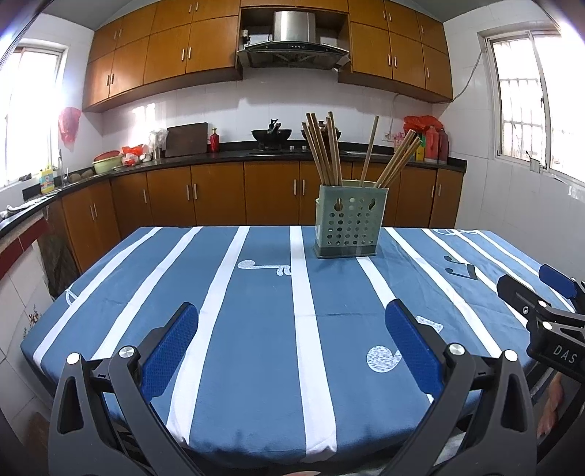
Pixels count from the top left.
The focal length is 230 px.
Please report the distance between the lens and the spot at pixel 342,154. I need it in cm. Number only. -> 155.3
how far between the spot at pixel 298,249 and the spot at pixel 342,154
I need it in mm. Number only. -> 1304
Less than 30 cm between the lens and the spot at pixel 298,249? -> No.
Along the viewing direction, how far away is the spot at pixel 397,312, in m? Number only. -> 0.096
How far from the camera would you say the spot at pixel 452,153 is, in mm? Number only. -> 1718
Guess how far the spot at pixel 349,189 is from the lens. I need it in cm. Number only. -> 38.5
